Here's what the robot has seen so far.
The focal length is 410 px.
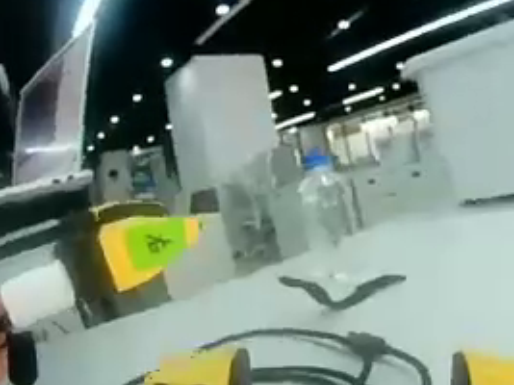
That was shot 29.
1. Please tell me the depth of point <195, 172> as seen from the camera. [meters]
5.00 metres.
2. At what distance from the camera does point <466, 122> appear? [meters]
0.59 metres.
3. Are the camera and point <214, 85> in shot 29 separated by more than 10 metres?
No.
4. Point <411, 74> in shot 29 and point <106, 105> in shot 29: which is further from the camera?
Point <106, 105> in shot 29.
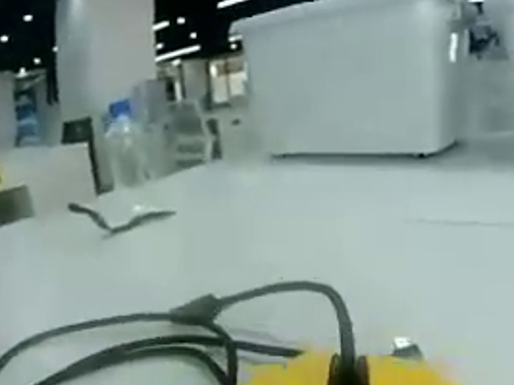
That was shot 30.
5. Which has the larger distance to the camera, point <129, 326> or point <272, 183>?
Point <272, 183>.
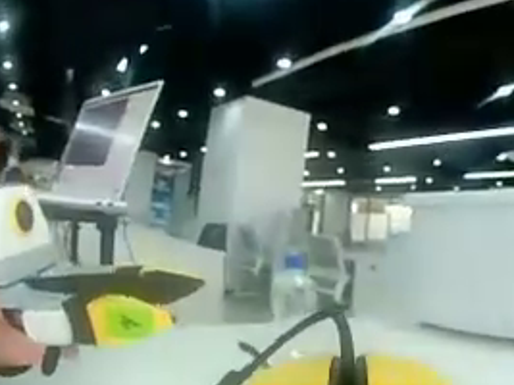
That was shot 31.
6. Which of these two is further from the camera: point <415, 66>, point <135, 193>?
Point <135, 193>.
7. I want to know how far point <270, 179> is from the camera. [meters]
5.12 metres.
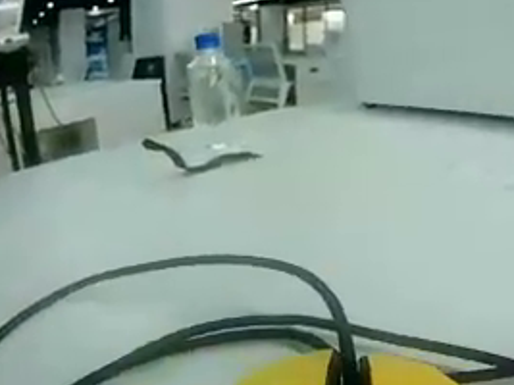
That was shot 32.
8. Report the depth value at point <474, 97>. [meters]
0.55 metres.
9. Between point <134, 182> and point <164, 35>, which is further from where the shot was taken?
Point <164, 35>.
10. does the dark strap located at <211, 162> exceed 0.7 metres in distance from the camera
No.
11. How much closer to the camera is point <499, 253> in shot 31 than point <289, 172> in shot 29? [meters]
3.47 metres.
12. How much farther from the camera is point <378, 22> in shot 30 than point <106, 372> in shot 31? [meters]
0.17 metres.
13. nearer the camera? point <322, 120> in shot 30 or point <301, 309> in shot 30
Point <301, 309> in shot 30.
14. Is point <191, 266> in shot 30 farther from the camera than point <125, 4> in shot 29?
No.
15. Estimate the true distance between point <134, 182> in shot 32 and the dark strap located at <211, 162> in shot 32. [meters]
0.09 metres.
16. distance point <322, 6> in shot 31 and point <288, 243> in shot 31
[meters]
2.28 metres.
